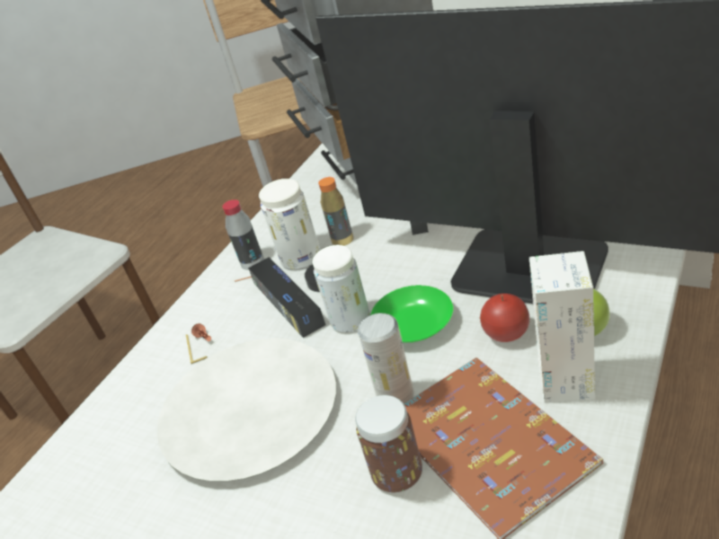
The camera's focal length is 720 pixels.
Q: From this vantage point, how far off is the plate near x=245, y=409? (in centimetres) Number only.
A: 103.9
Q: Work out how far the jar near x=289, y=224 is from the camera's viewpoint. (in centimetres) Number only.
A: 122.6
Q: At what distance from the camera does the spot at x=664, y=181 appear? (in centimetres) Number only.
A: 95.9
Q: What's farther from the viewpoint: the bottle near x=242, y=234 or the spot at x=460, y=331?
A: bottle near x=242, y=234
